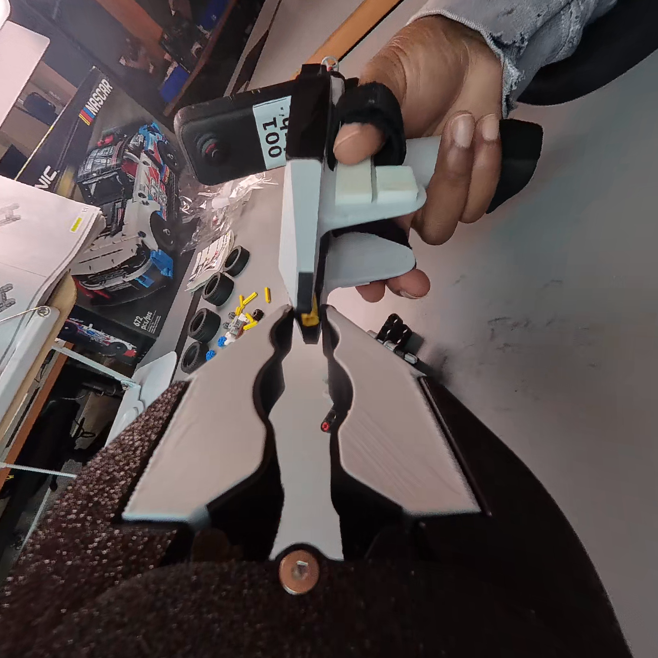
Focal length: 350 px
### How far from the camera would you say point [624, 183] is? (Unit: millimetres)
about 196mm

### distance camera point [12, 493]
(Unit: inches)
about 52.0in

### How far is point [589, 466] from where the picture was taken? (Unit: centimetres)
about 14.8cm

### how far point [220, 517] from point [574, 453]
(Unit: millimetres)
about 158mm

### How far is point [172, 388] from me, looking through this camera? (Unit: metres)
about 0.090m

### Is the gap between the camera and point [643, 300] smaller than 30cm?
yes

